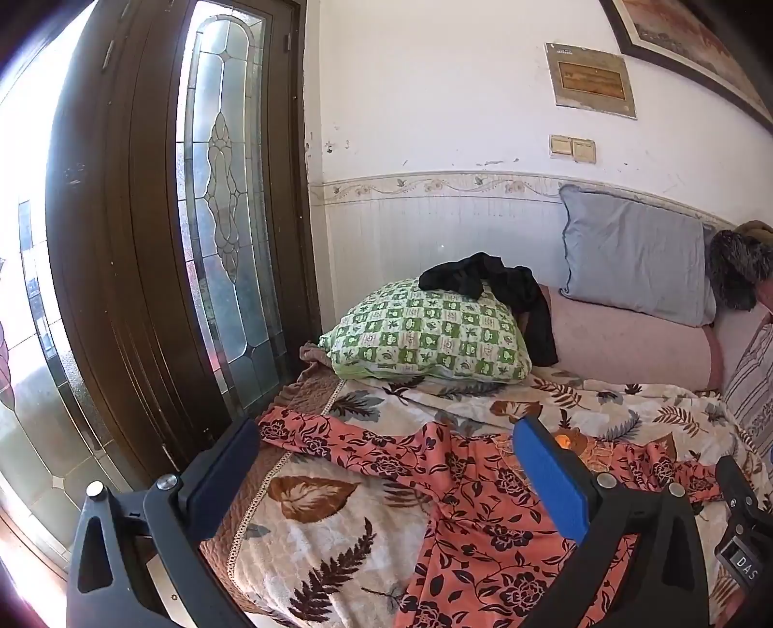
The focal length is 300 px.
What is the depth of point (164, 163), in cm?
55.6
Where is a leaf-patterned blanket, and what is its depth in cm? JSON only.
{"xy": [318, 522], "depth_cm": 39.3}
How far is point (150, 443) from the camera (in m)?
0.63
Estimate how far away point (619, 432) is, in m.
0.51
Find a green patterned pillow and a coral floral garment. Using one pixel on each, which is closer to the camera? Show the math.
Green patterned pillow: at (404, 330), depth: about 71.3 cm
Coral floral garment: at (492, 552), depth: about 32.4 cm
Depths: 32.4 < 71.3
Closer: coral floral garment
